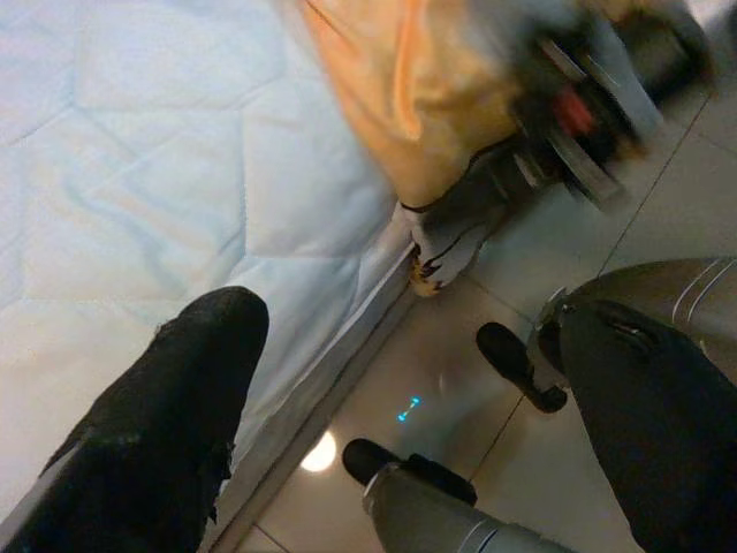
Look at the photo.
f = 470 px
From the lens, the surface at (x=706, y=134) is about 0.957 m away.
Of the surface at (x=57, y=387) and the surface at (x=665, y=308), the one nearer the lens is the surface at (x=57, y=387).
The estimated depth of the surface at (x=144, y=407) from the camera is 0.063 m.
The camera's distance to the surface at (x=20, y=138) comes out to 0.251 m.
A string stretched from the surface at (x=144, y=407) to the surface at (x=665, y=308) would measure 0.363 m.
